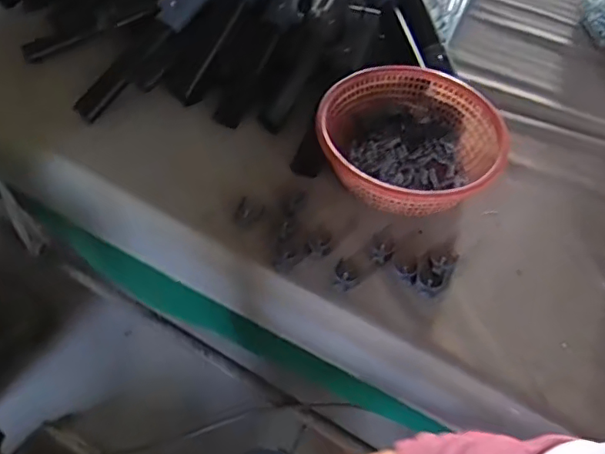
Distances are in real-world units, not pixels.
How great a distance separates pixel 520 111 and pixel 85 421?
1.287 meters

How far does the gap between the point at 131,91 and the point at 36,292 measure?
33.05 inches

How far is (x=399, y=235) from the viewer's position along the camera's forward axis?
33.84 inches

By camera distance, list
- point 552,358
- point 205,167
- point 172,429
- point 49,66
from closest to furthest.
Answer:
point 552,358
point 205,167
point 49,66
point 172,429

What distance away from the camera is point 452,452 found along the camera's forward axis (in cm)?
34.1

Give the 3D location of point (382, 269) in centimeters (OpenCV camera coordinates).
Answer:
(11.9, 6.3, 81.5)

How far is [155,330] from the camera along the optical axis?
146.4 cm

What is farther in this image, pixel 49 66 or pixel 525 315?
pixel 49 66

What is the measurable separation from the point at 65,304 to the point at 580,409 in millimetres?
1375

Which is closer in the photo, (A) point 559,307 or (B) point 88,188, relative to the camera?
(A) point 559,307

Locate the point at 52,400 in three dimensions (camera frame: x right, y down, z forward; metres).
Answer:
(-0.657, 0.457, 1.451)

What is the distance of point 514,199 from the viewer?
906 mm

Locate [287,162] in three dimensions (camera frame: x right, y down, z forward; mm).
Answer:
(-25, -109, 934)

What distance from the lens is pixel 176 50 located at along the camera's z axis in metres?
1.010

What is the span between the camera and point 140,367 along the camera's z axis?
1459mm

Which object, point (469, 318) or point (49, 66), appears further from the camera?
point (49, 66)

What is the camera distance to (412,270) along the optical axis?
0.819 m

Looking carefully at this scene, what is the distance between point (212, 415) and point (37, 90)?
87.2 centimetres

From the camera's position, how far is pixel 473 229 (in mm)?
878

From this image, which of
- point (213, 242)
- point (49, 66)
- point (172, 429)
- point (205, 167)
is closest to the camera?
point (213, 242)

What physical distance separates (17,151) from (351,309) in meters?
0.809

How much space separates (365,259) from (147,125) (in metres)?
0.481

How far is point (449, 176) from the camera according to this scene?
37.41 inches
